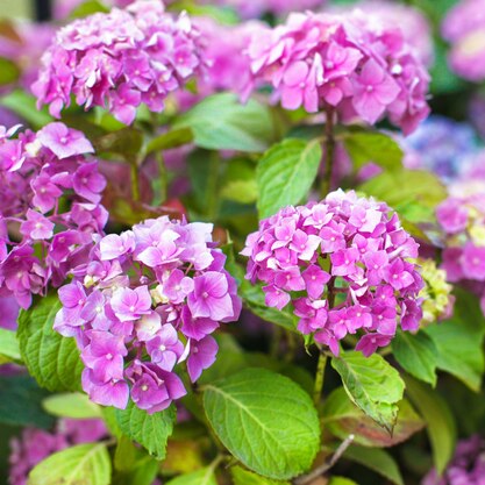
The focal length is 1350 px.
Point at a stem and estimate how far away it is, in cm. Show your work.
Pixel: (328, 151)
Edges: (323, 197), (330, 107)
Apparent size = sqrt((330 - 323)^2 + (197 - 107)^2) = 90 px
Physical size: about 7.4 cm
Distance from the camera = focal length * physical size / apparent size = 1350 * 7.4 / 90 = 111.0 cm
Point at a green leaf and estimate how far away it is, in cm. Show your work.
Pixel: (264, 421)
Edges: (213, 383), (312, 461)
Apparent size = sqrt((312 - 213)^2 + (461 - 383)^2) = 126 px
Physical size: about 8.9 cm
Distance from the camera = focal length * physical size / apparent size = 1350 * 8.9 / 126 = 95.4 cm
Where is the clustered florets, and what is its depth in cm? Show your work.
Pixel: (147, 311)
Edges: (98, 401), (198, 222)
Apparent size = sqrt((198 - 98)^2 + (401 - 222)^2) = 205 px
Physical size: about 13.4 cm
Distance from the camera = focal length * physical size / apparent size = 1350 * 13.4 / 205 = 88.2 cm
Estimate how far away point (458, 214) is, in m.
1.135
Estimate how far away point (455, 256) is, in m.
1.132
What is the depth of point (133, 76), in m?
0.987
